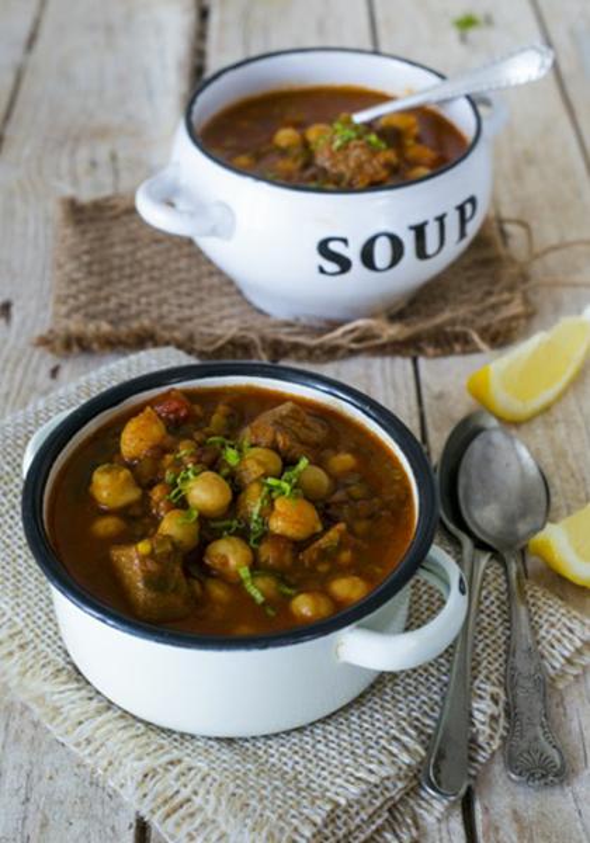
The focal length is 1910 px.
(1) How much does the chickpea located at (142,434) measure along its longest side? Measure in cm.
Solution: My estimate is 1.7 cm.
(2) How much does the chunk of meat located at (288,432) measure along its longest side? Measure in cm.
Solution: My estimate is 2.6 cm.
(3) How much does the burlap mat located at (219,319) measure along its longest side? Measure in cm.
Solution: My estimate is 19.2 cm.
(4) Grasp planning: width of the white enamel bowl located at (242,662)? Measure in cm.
Solution: About 12.6 cm.
